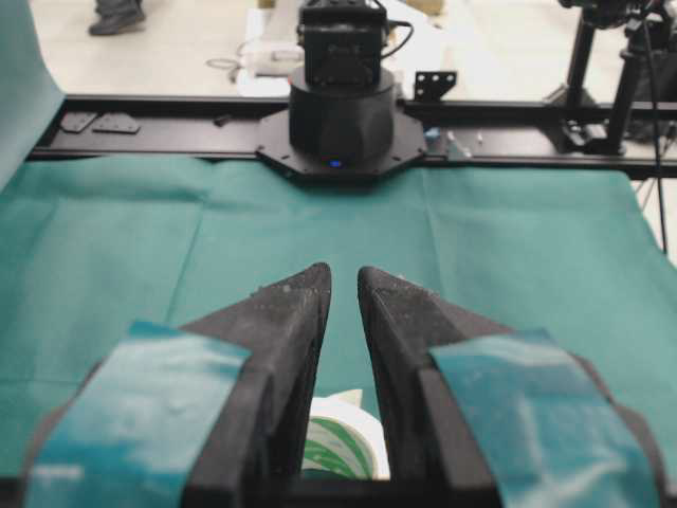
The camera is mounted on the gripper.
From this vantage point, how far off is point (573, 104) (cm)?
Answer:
95.8 cm
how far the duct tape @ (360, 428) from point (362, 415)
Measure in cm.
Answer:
1.2 cm
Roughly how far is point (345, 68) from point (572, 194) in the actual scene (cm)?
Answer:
30.4 cm
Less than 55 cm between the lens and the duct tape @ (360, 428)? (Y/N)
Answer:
Y
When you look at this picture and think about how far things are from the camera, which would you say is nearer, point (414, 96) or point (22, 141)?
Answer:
point (22, 141)
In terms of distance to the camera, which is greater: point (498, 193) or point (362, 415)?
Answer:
point (498, 193)
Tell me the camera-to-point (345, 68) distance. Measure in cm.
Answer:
78.7 cm
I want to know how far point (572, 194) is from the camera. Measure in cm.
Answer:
78.7 cm
